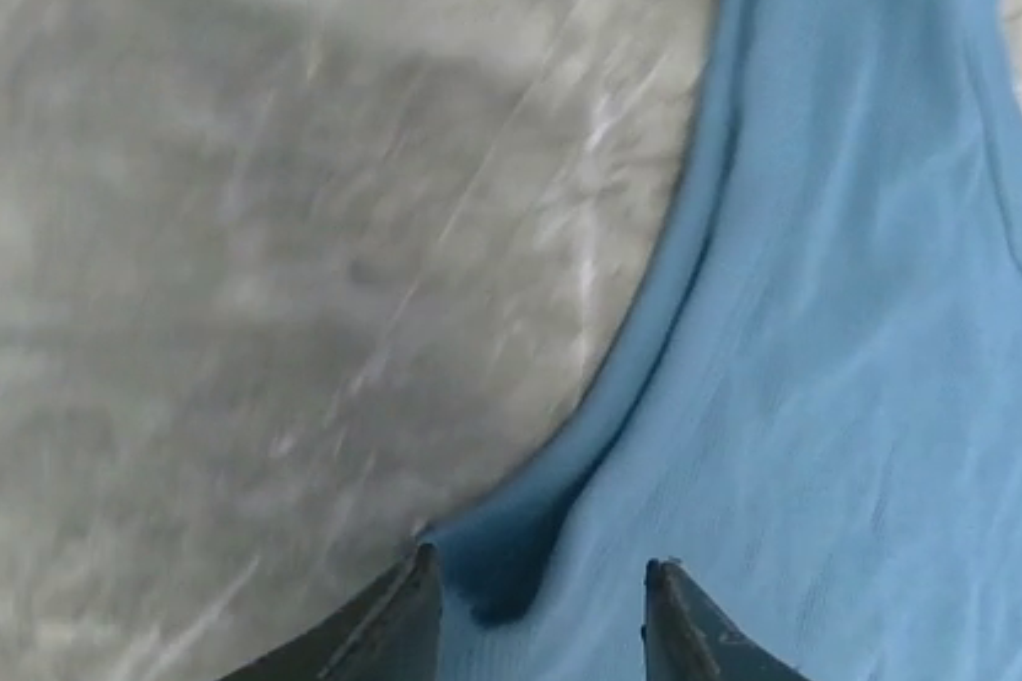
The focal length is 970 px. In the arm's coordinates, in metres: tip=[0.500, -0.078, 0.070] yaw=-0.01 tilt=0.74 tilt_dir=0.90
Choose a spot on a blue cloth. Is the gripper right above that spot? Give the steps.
Blue cloth: at (951, 438)
Where the gripper would land: (422, 477)
Gap right in the image ≈ 0.151 m
Gap up in the image ≈ -0.012 m (as if seen from straight overhead; perspective puts the point's pixel above the landing spot)
Image right, in the arm's axes = (cos(yaw), sin(yaw)) = (cos(-0.01), sin(-0.01)) = (1.000, -0.010)
Image up, in the arm's axes = (-sin(yaw), cos(yaw)) = (0.010, 1.000)
Move = gap right × image right + gap up × image up = 0.151 × (1.000, -0.010) + (-0.012) × (0.010, 1.000) = (0.151, -0.014) m
Target = tip + move = (0.500, -0.078) + (0.151, -0.014) = (0.651, -0.092) m
Distance to move = √(0.151² + (-0.014)²) = 0.152 m
Lined up (within 0.02 m)? 0.152 ≥ 0.02, so no
